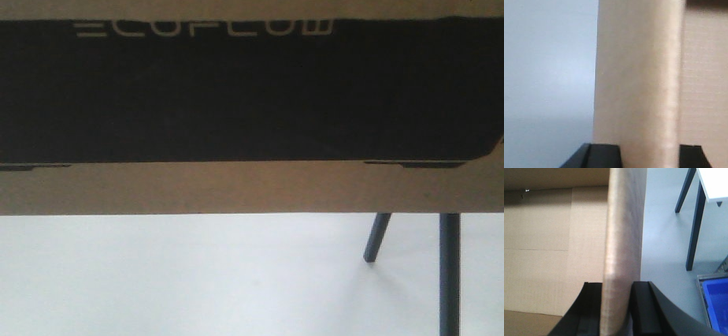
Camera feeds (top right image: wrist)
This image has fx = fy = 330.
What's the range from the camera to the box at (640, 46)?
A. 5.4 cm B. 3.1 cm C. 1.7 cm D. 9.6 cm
D.
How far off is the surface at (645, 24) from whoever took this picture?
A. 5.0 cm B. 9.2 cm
B.
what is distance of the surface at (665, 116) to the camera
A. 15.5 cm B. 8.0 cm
B.
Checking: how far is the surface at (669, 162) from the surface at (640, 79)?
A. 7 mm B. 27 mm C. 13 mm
B.
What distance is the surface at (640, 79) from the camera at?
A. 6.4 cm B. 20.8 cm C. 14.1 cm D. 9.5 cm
D.
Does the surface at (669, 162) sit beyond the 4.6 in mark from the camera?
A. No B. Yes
A.
